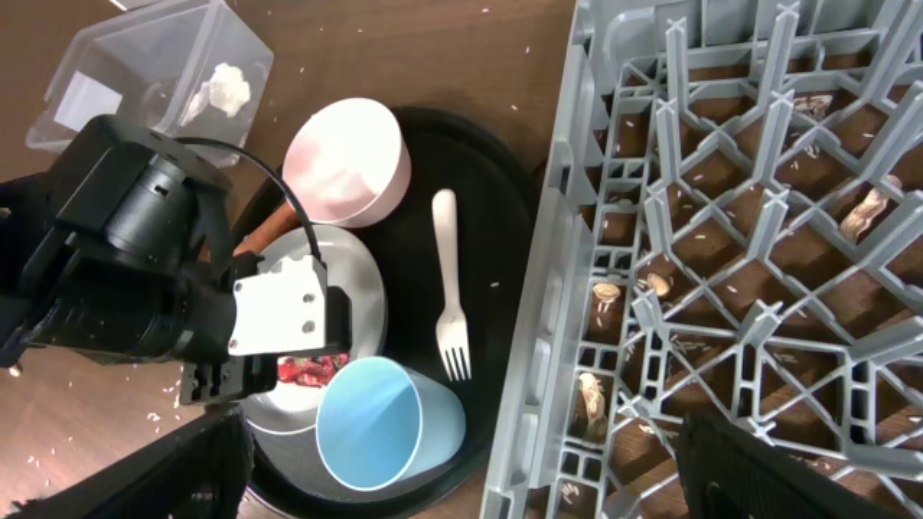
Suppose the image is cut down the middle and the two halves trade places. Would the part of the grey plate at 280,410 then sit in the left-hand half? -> no
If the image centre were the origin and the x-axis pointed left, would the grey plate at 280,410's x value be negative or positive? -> positive
